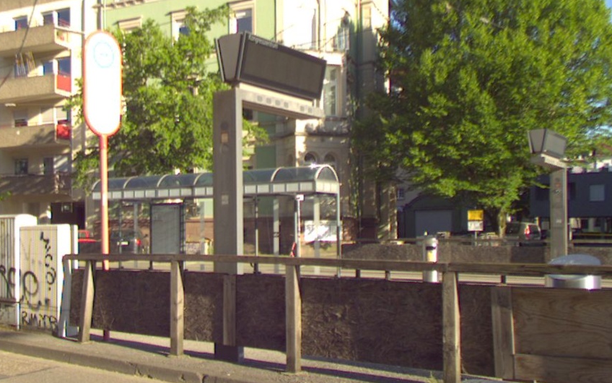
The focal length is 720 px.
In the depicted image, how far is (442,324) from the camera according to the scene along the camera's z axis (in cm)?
590

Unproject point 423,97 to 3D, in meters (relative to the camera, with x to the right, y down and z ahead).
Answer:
(5.00, -3.99, 33.12)

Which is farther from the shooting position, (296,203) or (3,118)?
(3,118)

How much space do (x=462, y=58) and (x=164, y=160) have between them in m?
13.6

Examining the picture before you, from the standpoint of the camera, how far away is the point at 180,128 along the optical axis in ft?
97.8

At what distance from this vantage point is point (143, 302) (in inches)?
299

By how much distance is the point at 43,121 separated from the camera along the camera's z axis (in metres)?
40.6

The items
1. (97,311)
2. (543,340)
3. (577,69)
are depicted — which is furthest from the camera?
(577,69)

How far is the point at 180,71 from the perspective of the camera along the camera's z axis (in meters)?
32.0

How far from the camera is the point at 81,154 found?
33.6 meters

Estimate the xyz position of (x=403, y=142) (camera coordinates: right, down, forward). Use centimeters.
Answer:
(395, -197, 3150)

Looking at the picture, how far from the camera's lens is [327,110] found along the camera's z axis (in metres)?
8.62

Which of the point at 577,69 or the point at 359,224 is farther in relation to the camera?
the point at 359,224

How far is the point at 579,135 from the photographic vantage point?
34798 millimetres

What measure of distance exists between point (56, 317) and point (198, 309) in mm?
2216

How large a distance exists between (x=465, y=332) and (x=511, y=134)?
97.3 ft

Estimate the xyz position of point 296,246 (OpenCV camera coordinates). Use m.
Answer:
(-0.32, 1.50, 20.37)

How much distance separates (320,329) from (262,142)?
3015cm

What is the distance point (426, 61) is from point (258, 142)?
30.2 feet

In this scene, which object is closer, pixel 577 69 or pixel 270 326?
pixel 270 326

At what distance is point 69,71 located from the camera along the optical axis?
40.0 m

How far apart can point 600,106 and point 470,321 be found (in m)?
35.7

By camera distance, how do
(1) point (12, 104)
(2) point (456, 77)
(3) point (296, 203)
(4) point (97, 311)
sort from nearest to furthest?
(4) point (97, 311) → (3) point (296, 203) → (2) point (456, 77) → (1) point (12, 104)
